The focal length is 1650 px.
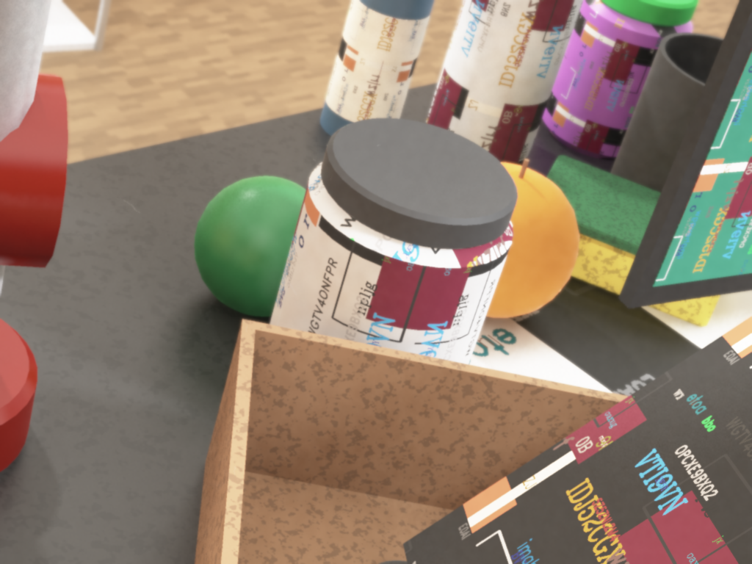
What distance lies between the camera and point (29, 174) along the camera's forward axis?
1.895 ft

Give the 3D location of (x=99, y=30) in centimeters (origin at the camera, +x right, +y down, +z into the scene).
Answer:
(-38.3, -34.8, 228.0)

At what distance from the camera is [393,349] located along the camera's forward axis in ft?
2.178

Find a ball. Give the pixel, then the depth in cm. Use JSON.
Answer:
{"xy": [248, 241], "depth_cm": 74.9}

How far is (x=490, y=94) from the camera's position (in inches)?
37.49

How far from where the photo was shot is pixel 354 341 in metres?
0.662

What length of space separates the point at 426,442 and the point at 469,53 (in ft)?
1.092

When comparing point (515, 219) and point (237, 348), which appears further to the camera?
point (515, 219)

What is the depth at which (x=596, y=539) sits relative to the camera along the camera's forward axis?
51.7cm

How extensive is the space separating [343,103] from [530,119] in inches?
4.40

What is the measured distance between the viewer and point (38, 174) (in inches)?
22.78

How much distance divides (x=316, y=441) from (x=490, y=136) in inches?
13.16

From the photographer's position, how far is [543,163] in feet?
3.297

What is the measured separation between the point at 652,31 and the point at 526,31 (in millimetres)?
93

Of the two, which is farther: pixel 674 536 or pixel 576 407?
pixel 576 407

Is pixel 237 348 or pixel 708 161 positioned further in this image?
pixel 708 161

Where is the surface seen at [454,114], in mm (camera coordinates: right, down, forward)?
(46, -99, 968)

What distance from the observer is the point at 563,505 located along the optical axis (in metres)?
0.547
